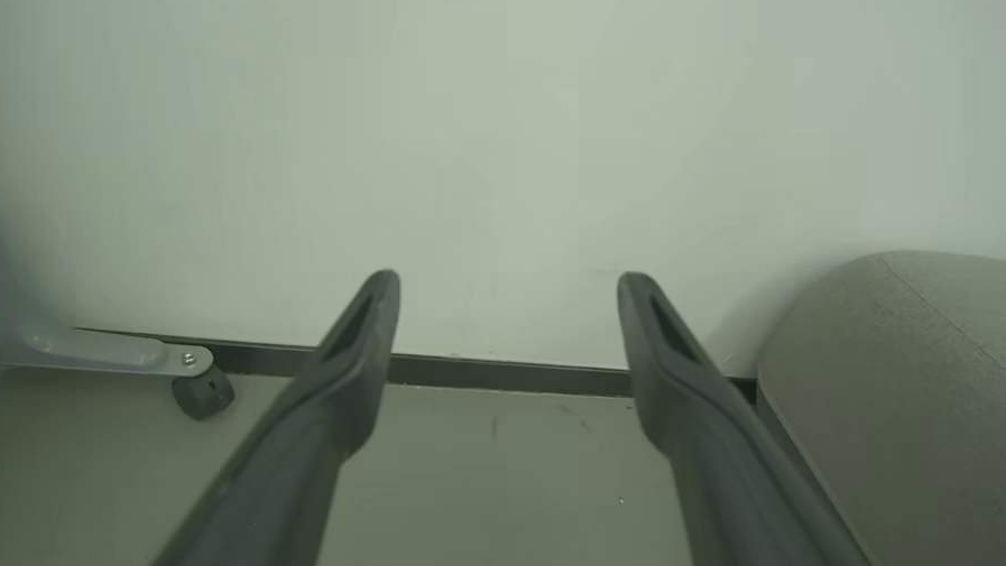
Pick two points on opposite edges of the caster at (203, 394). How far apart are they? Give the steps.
Actual span ≈ 6.1 cm
Edge pixels: (178, 402), (232, 386)
Apparent span = √((232 − 178)² + (402 − 386)²) = 56 px
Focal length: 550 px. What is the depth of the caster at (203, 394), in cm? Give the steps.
Depth = focal length × actual span ÷ apparent span = 550 × 6.1 ÷ 56 = 59.9 cm
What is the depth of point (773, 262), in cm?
68.9
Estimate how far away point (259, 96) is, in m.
0.497
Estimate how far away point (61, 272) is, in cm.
58.1
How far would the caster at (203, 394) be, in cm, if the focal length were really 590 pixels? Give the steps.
Depth = focal length × actual span ÷ apparent span = 590 × 6.1 ÷ 56 = 64.3 cm
